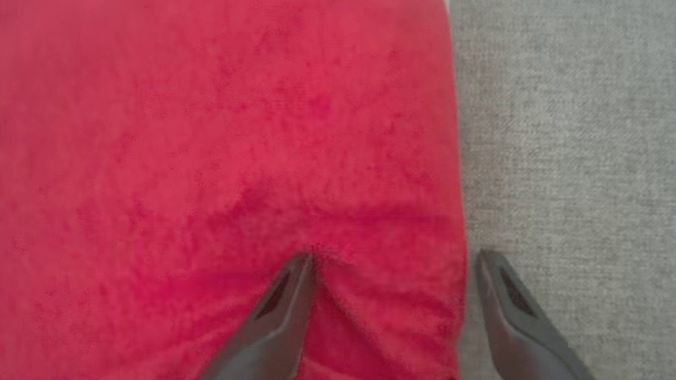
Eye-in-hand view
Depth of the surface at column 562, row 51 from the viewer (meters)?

0.108 m

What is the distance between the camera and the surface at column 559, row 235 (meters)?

0.095 m

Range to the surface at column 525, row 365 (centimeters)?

6.8 cm

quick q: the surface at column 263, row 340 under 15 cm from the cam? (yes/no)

yes

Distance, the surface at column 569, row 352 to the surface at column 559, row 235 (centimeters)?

3.7 cm

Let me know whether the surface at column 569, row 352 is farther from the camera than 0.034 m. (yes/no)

yes

